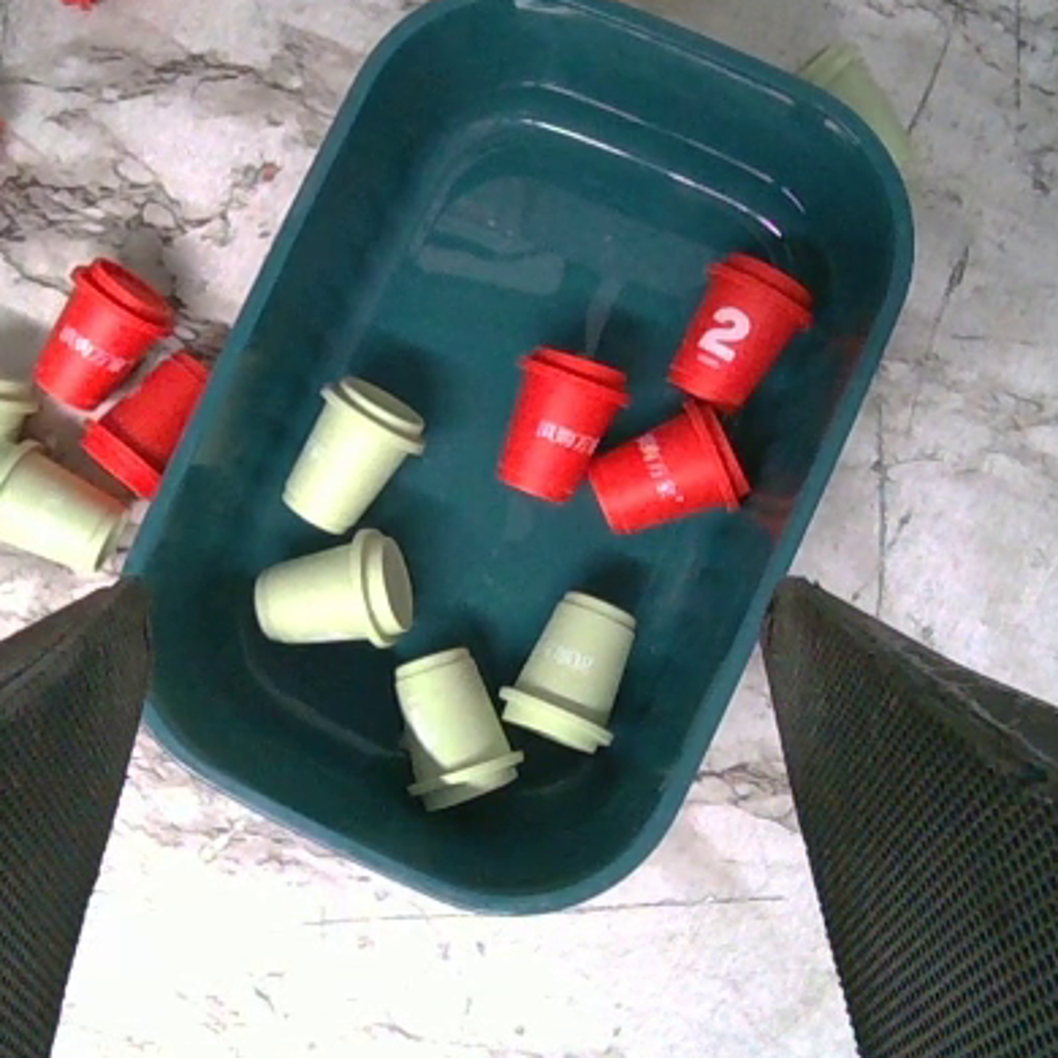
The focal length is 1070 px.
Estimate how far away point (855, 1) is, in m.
0.36
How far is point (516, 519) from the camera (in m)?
0.35
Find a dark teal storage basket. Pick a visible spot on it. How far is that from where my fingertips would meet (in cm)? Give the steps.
Where the fingertips would meet: at (431, 615), depth ≈ 14.9 cm
Dark teal storage basket: at (793, 183), depth ≈ 32.9 cm
Ahead = object depth - fingertip depth = 32.9 - 14.9 = 18.0 cm
Right of the fingertips ≈ 10.5 cm
Down from the fingertips ≈ -11.2 cm
Distance = √(ahead² + right² + down²) = √(18.0² + 10.5² + (-11.2)²) = 23.7 cm
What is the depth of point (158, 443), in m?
0.33
